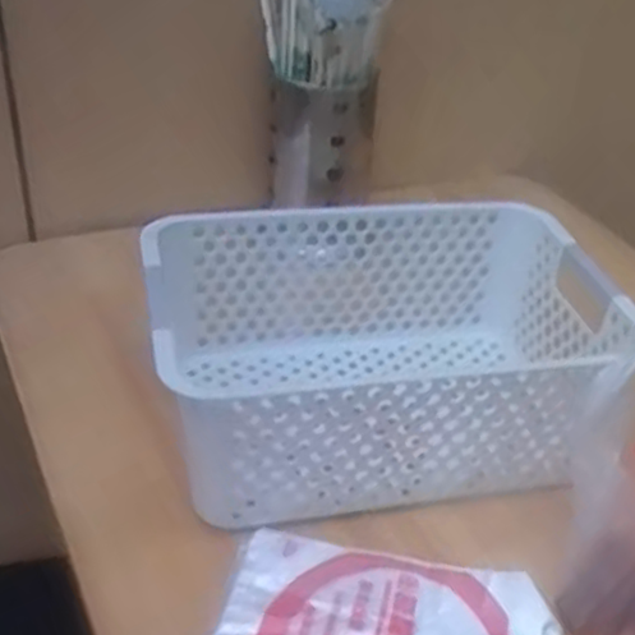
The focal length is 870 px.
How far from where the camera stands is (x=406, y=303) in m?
0.68

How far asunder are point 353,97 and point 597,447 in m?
0.38

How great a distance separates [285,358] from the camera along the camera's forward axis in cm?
67.1

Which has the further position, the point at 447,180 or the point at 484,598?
the point at 447,180

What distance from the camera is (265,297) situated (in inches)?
25.78

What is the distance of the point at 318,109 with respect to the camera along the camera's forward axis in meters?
0.73

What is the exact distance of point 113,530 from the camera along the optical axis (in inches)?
21.30

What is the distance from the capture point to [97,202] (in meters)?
1.07

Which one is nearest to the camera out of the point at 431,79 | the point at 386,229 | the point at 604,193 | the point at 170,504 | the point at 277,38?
the point at 170,504

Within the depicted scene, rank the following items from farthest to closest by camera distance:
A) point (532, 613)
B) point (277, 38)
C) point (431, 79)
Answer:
point (431, 79)
point (277, 38)
point (532, 613)

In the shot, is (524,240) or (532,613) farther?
(524,240)

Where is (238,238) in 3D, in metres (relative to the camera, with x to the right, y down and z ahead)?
(-0.055, -0.055, 0.617)

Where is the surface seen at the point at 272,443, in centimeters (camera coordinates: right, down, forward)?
(-3.1, 8.9, 61.2)

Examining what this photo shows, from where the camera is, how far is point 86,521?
544 mm

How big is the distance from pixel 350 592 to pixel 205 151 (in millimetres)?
674

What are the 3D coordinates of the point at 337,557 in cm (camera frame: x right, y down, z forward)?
(1.2, 14.3, 51.4)

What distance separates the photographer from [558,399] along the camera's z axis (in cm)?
51.3

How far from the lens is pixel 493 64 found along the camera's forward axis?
3.005 ft

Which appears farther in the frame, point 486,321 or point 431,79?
point 431,79

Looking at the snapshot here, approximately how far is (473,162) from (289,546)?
551 mm

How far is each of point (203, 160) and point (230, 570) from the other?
66.6cm

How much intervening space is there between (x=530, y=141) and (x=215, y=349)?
1.511 ft

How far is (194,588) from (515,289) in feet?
1.10
